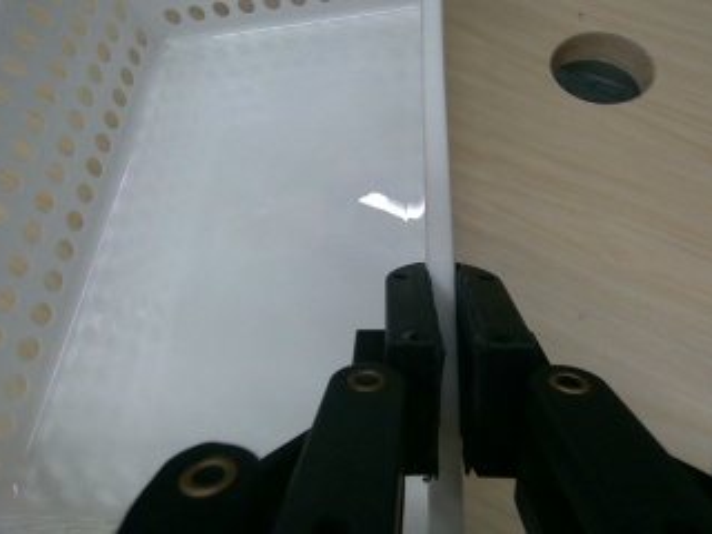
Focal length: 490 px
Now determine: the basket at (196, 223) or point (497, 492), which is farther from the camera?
The basket at (196, 223)

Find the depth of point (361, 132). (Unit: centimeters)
24 centimeters

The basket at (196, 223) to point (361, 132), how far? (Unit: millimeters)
89 millimeters

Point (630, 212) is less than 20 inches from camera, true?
Yes

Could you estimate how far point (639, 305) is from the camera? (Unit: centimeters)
18 centimeters

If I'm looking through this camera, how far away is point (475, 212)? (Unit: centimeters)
20 centimeters

